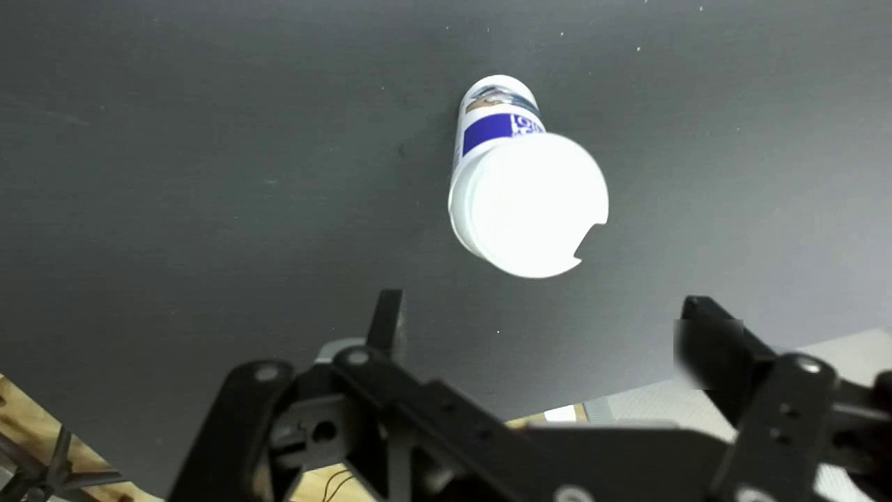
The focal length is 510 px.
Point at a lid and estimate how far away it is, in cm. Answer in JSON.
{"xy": [540, 203], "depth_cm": 20.6}
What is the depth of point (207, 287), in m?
0.510
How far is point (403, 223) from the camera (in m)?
0.461
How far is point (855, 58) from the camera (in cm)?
37.3
